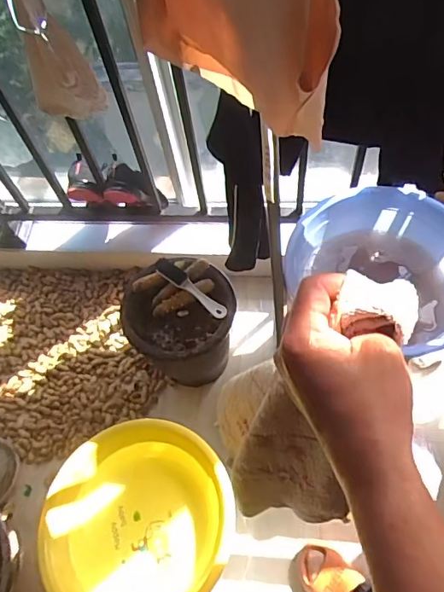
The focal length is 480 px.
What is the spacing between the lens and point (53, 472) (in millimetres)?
1263

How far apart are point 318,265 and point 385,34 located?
544 mm

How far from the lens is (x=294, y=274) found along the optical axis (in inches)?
44.72

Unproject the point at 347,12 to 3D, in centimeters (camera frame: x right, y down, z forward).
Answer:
(19.2, -43.7, 70.2)

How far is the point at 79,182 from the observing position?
1.22 metres

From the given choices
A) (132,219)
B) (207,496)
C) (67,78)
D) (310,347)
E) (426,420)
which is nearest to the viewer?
(310,347)

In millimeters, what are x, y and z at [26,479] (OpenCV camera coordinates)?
(-493, 462, 1266)

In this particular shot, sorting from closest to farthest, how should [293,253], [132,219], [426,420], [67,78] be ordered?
[67,78] → [293,253] → [426,420] → [132,219]

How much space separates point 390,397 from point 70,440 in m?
1.21

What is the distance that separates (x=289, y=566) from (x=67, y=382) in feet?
2.41

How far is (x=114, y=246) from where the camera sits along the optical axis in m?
1.48

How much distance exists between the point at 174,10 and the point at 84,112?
505mm

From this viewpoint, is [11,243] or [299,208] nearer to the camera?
[299,208]

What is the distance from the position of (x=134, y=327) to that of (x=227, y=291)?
0.23 m

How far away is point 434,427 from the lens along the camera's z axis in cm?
122.9

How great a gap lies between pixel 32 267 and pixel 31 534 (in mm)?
770

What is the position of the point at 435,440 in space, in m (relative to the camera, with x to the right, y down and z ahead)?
(0.532, 0.359, 1.214)

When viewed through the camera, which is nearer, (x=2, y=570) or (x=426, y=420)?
(x=2, y=570)

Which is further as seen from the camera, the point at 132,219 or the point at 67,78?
the point at 132,219

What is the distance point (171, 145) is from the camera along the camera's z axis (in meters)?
1.19

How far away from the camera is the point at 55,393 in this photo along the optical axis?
1.36 meters

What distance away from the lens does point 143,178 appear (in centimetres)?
128.9

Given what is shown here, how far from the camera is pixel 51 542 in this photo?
90.4 cm
